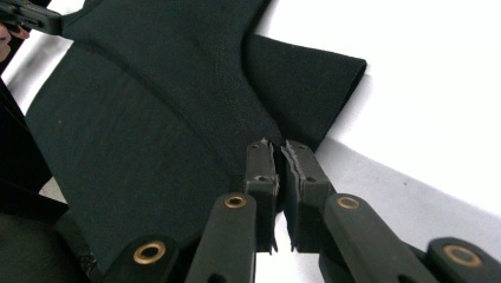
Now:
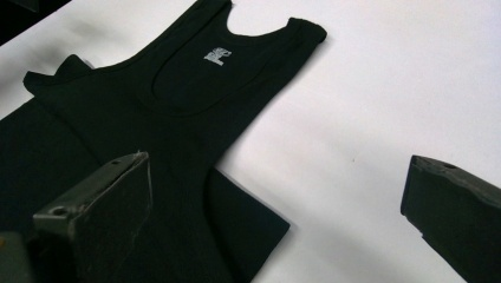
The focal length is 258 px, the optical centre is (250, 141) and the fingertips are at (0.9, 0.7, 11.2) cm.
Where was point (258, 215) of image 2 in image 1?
[315, 62]
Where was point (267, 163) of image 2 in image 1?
[308, 9]
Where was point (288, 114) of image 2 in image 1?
out of view
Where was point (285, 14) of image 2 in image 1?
out of view
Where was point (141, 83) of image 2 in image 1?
out of view
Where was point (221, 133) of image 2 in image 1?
out of view
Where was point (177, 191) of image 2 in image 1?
[210, 65]
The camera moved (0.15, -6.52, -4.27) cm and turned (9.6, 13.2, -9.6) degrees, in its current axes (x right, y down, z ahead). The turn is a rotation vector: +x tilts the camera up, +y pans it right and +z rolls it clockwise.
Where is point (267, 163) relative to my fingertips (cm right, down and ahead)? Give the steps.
Match in image 1: (308, 9)
Lens distortion: small
Without the rotation = (308, 9) rotated by (-9.6, -13.2, 9.6) degrees = (262, 68)
Parallax in y = 68 - 163 = -95 px
Pixels from centre = 68 - 141 = -73 px
Depth = (focal length × move down - pixels from centre × move ahead) / parallax = (258 × (-6.52) - (-73) × (-4.27)) / (-95) = (-1682.16 - 311.71) / (-95) = -1993.87 / (-95) = 21.0 cm
Right of the camera = (x - centre x) × depth / focal length = (267 - 250) × 21.0 / 258 = 1.4 cm
Down from the camera = (y - centre y) × depth / focal length = (163 - 141) × 21.0 / 258 = 1.8 cm
Offset = (right, down, depth) - fingertips = (1.4, 1.8, 21.0) - (0.9, 0.7, 11.2) = (0.5, 1.1, 9.8) cm
If I closed now, would that point be between the fingertips? no
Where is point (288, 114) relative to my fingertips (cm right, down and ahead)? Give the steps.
Match in image 1: out of view, so can't triangulate
Depth by eye ≈ 23.6 cm
Right of the camera = (x - centre x) × depth / focal length = (288 - 250) × 23.6 / 258 = 3.5 cm
Down from the camera = (y - centre y) × depth / focal length = (114 - 141) × 23.6 / 258 = -2.5 cm
Offset = (right, down, depth) - fingertips = (3.5, -2.5, 23.6) - (0.9, 0.7, 11.2) = (2.6, -3.2, 12.4) cm
If I closed now, would that point be between the fingertips? no
